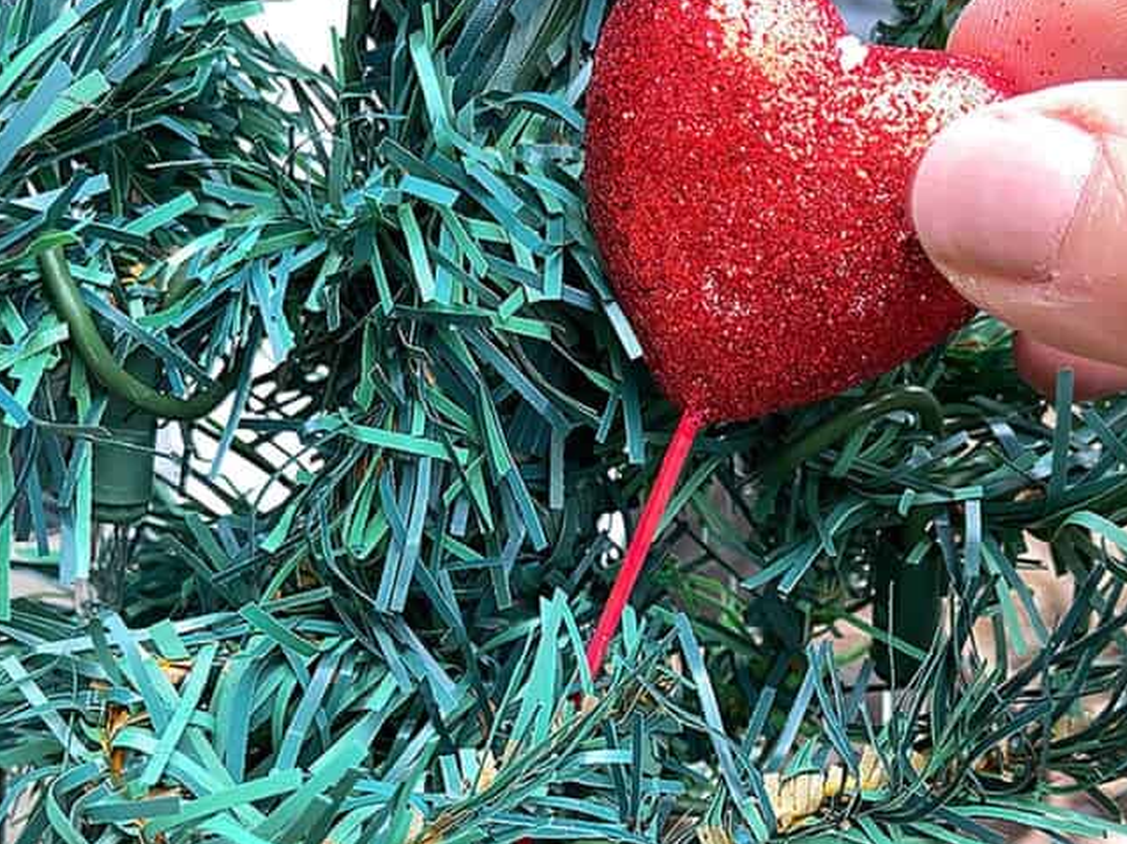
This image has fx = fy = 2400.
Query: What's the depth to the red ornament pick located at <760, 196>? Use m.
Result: About 0.175 meters
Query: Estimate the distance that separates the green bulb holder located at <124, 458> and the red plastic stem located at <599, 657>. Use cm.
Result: About 4.0 centimeters
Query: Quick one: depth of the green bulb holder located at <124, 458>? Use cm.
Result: About 18.4 centimeters
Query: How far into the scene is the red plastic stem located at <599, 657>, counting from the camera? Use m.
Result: About 0.180 meters
